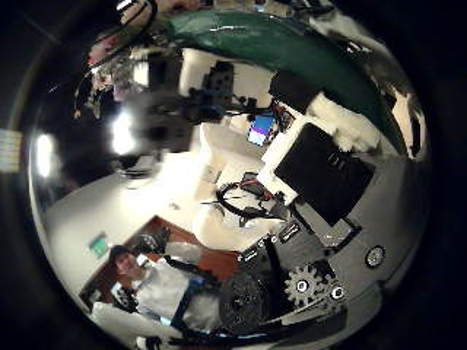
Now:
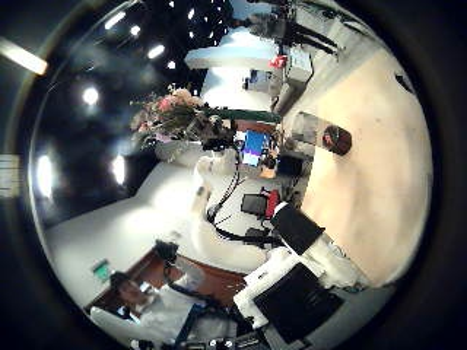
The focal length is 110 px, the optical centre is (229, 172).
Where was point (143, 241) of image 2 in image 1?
[142, 214]
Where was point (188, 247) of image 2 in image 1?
[187, 219]
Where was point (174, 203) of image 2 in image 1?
[175, 176]
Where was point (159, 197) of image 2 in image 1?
[160, 169]
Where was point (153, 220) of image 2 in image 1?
[154, 193]
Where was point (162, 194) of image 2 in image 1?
[163, 167]
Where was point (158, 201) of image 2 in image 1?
[159, 174]
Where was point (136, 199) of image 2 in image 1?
[136, 170]
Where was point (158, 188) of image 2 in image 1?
[159, 160]
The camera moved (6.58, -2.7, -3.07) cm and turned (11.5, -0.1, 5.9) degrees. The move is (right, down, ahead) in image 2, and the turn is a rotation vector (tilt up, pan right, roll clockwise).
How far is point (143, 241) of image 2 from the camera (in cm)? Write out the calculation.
Match in image 1: (142, 214)
Lens distortion: too large to triangulate
Depth by eye ≈ 125.7 cm
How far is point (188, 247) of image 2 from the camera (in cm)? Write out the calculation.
Match in image 1: (187, 219)
Lens distortion: too large to triangulate
Depth by eye ≈ 139.9 cm
